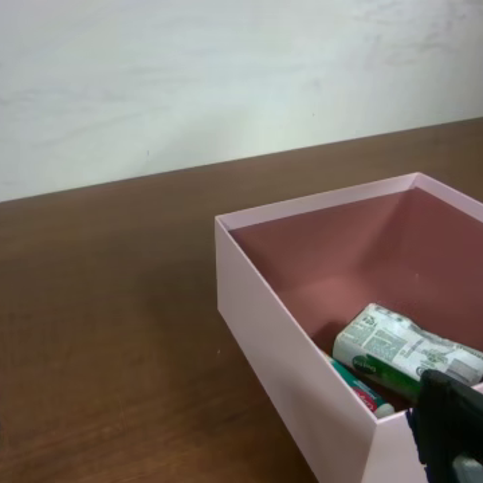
Teleop check — nudging the hand 43 cm forward, would it still be short of the box near 391,242? Return a boolean.
false
The box near 391,242 right of the gripper? Return a boolean.
true
